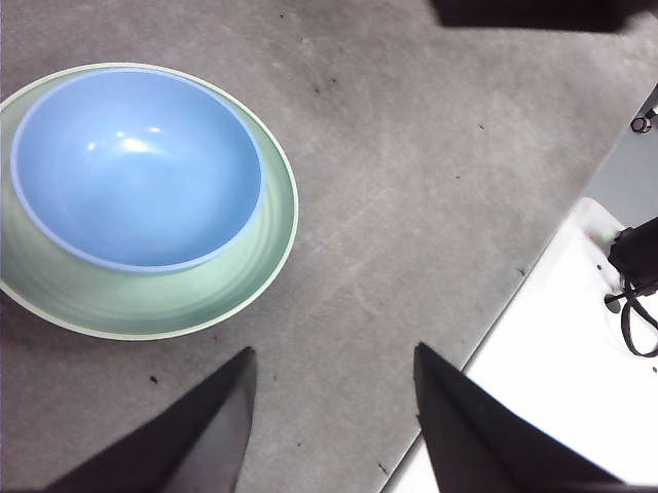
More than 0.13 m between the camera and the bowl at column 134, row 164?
yep
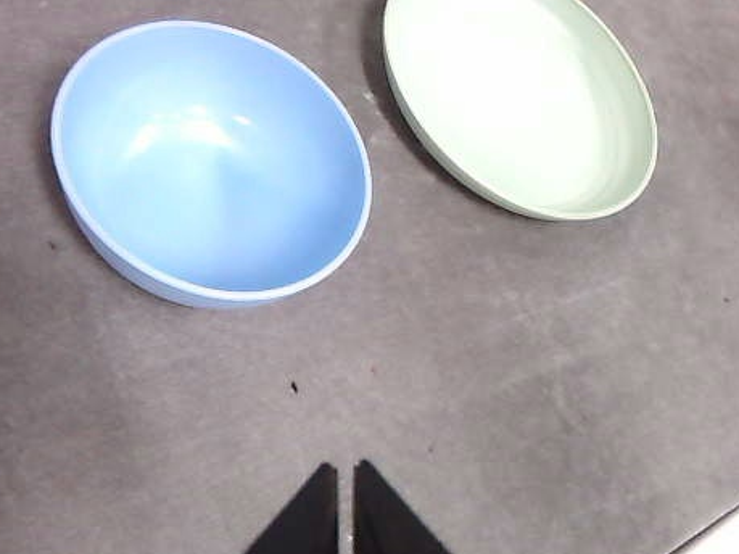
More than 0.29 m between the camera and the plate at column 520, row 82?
yep
